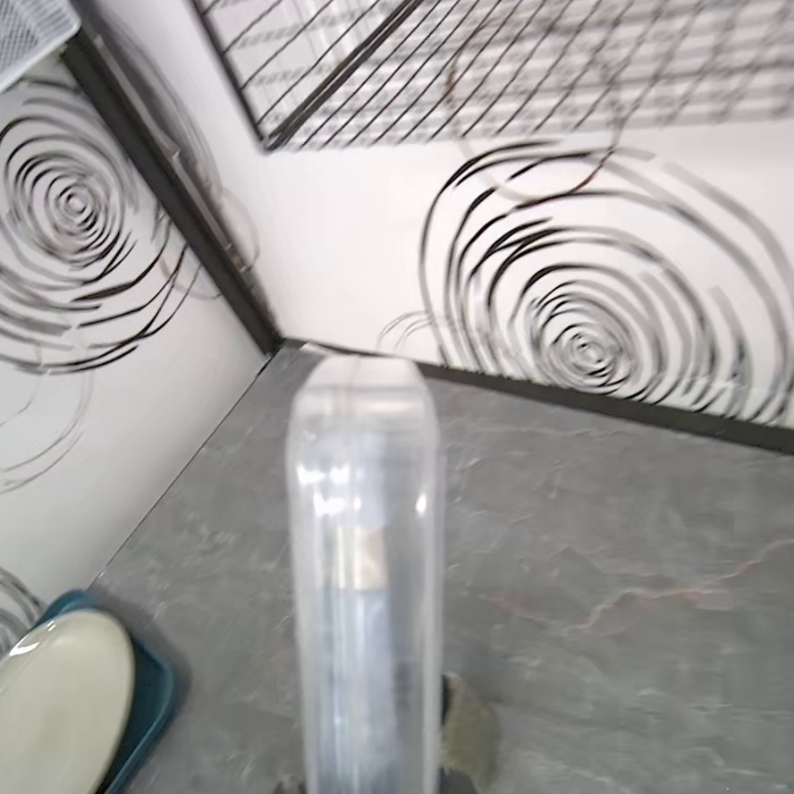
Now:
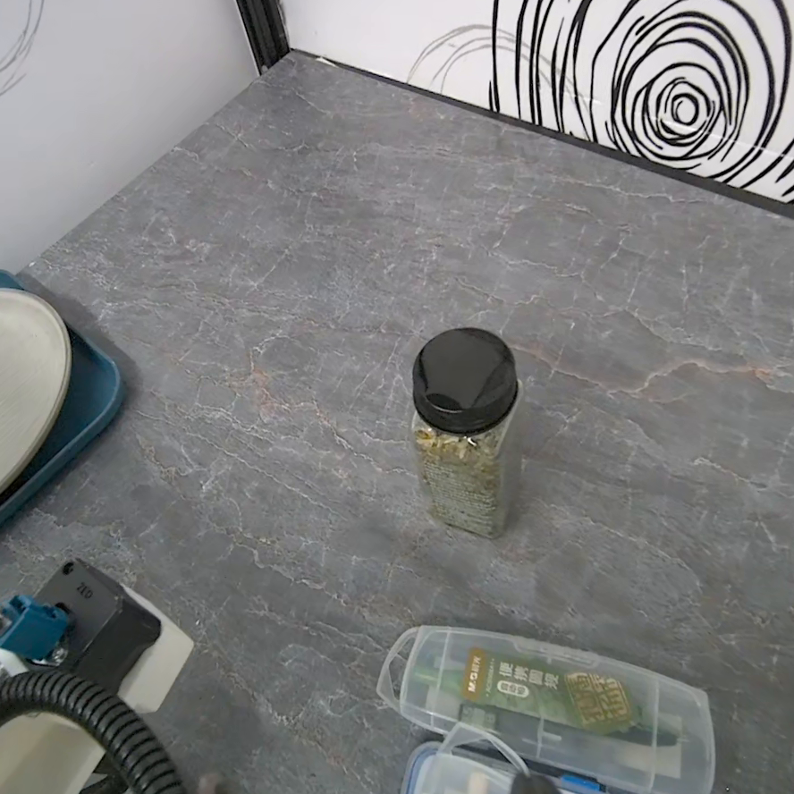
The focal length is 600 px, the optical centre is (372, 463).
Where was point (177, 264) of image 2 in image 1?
[210, 557]
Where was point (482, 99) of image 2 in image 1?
[435, 359]
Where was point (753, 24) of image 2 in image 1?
[619, 297]
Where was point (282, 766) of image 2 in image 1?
out of view
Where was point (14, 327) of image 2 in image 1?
[87, 648]
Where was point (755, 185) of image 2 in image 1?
[667, 400]
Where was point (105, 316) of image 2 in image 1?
[160, 614]
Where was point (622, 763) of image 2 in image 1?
out of view
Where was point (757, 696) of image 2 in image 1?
out of view
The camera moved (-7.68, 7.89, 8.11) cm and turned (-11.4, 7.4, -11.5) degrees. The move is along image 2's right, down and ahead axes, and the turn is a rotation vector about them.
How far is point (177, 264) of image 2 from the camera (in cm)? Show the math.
Match in image 1: (210, 557)
Lens distortion: small, but non-square pixels can throw off triangulation
Depth by eye ~ 47.4 cm
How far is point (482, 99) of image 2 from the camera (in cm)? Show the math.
Match in image 1: (435, 359)
Lens distortion: small, but non-square pixels can throw off triangulation
Depth by eye ~ 52.9 cm
